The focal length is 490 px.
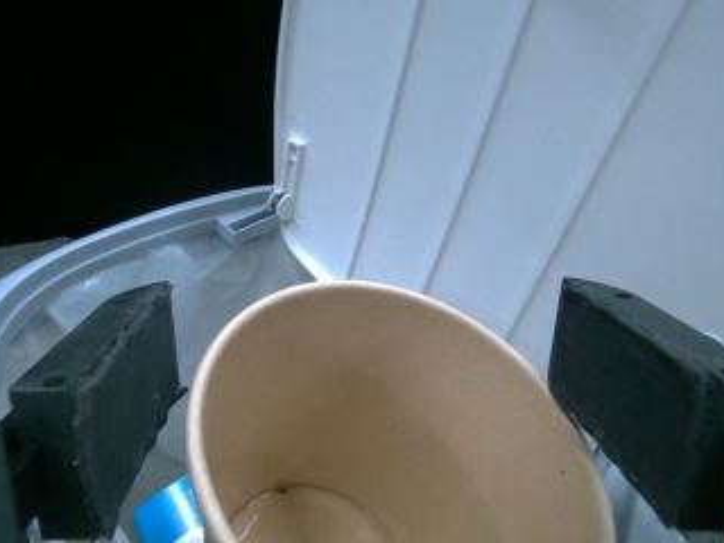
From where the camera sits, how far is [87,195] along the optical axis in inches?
52.75

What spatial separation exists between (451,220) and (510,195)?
22 mm

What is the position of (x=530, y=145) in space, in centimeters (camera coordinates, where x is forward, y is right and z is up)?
(14.2, 4.7, 3.5)

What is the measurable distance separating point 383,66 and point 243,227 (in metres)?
0.084

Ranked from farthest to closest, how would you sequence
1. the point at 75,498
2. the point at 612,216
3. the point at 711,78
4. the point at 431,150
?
the point at 431,150
the point at 612,216
the point at 711,78
the point at 75,498

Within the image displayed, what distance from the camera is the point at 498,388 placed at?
110 mm

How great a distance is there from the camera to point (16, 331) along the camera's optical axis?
0.473ft

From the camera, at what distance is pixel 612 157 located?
0.129m

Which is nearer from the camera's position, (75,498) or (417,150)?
(75,498)

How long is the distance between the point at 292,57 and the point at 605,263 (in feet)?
0.426

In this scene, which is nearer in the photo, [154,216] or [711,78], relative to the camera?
[711,78]

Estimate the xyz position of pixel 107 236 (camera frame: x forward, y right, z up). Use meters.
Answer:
(0.169, -0.091, 0.013)

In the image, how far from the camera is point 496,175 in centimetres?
15.1

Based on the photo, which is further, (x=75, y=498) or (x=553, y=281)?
(x=553, y=281)

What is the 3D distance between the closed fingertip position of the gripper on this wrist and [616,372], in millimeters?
52

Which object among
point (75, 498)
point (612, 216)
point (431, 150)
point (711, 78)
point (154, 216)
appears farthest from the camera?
point (154, 216)

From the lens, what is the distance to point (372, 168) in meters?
0.179

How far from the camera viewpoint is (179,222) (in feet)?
0.621

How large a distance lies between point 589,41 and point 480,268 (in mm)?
70

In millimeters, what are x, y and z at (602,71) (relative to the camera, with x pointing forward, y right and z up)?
(125, 59, 49)

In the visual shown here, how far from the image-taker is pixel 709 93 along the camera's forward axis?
11.3 cm

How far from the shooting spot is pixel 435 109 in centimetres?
15.7

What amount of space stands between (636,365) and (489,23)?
4.04 inches

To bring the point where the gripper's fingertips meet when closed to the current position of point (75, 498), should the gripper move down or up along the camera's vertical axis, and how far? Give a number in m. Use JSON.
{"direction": "down", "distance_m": 0.024}

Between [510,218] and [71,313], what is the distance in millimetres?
150

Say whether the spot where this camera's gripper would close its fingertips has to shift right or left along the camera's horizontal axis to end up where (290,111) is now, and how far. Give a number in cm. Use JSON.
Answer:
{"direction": "left", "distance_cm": 2.8}

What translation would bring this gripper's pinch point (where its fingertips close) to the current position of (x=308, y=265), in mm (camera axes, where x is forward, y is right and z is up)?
(97, -23, 9)
